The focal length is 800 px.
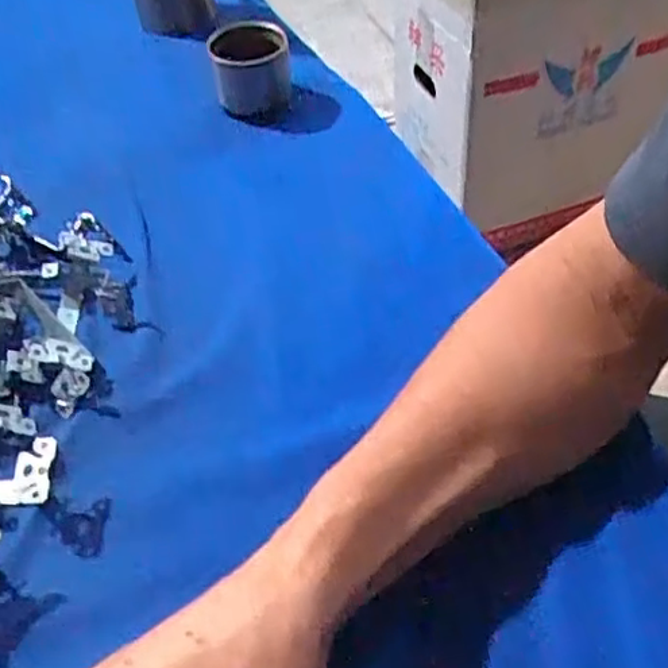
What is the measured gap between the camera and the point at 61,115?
1.002 meters

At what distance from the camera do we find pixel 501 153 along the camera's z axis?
120.7cm

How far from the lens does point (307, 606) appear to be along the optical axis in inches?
11.66

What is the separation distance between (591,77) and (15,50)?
30.88 inches

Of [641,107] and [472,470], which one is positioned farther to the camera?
[641,107]

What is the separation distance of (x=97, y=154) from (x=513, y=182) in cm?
63.2

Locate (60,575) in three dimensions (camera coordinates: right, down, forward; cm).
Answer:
(-13.2, 11.6, 38.2)

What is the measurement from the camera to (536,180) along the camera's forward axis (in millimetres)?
1269

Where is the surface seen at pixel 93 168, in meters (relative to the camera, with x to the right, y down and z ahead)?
(-0.322, -0.223, 1.068)

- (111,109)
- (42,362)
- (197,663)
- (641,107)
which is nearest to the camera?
(197,663)

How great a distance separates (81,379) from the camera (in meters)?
0.433

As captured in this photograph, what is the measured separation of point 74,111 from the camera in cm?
98.9

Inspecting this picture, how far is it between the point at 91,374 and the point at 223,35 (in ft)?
1.045

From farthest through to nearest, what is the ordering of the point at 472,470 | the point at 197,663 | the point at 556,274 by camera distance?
1. the point at 556,274
2. the point at 472,470
3. the point at 197,663

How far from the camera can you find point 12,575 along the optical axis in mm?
380

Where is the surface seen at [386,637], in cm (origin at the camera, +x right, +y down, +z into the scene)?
(2.4, 13.6, 35.6)

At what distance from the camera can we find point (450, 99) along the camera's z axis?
1.206 metres

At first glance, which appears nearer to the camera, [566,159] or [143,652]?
[143,652]

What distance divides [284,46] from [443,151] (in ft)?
2.112

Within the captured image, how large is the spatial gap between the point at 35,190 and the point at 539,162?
75.0 centimetres

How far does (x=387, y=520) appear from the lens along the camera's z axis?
12.96 inches

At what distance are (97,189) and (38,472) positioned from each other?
2.573 feet
